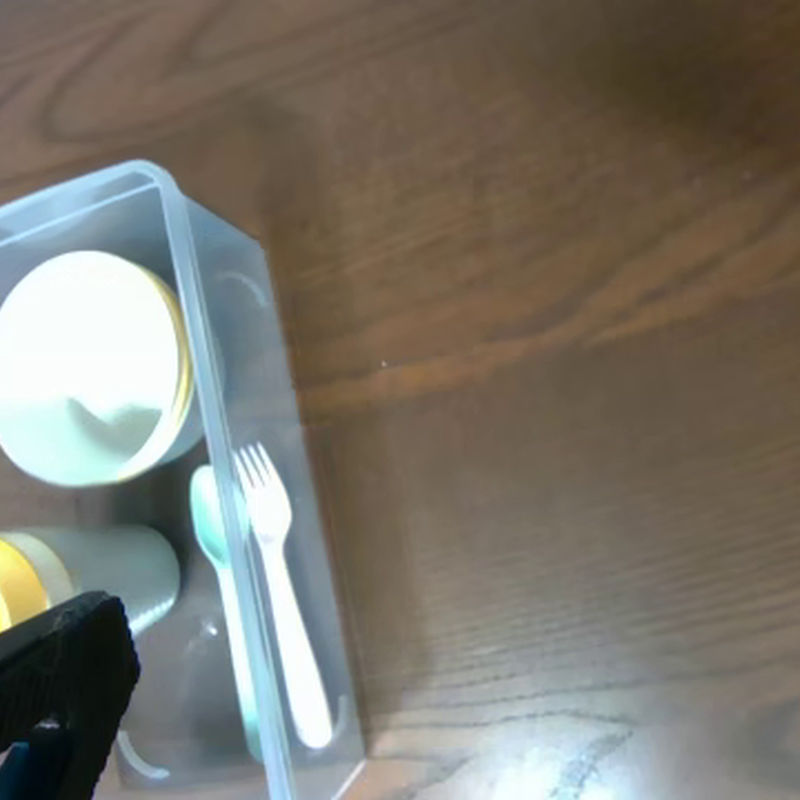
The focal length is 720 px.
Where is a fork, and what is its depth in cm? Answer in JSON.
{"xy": [267, 501], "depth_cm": 39.1}
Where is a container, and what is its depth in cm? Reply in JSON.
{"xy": [121, 212], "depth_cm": 33.5}
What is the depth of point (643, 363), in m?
0.346
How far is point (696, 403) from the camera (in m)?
0.338
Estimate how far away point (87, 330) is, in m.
0.365
